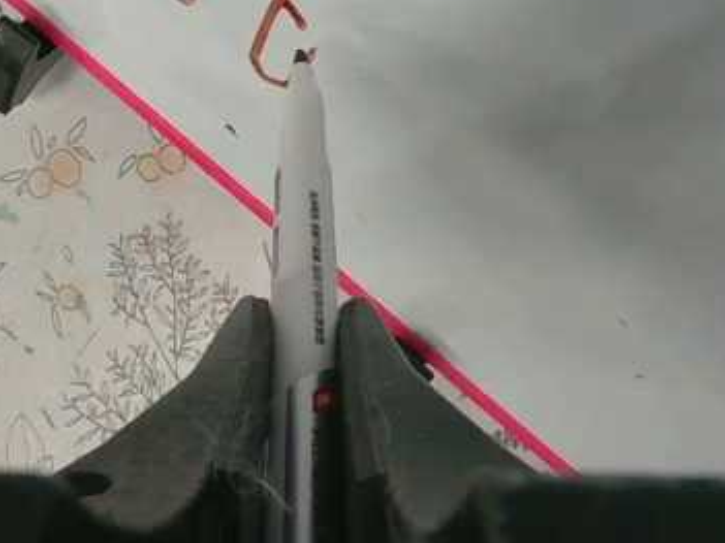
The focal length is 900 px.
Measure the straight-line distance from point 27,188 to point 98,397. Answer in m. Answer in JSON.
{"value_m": 0.074}
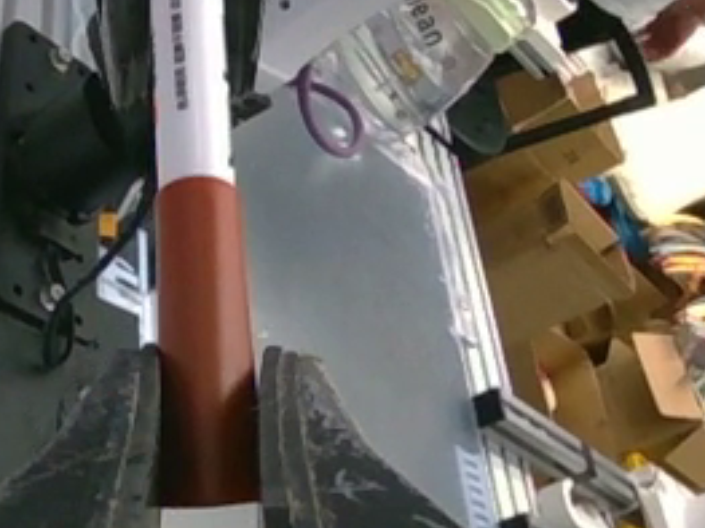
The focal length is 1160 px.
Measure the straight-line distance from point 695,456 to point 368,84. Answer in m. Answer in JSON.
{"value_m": 2.270}
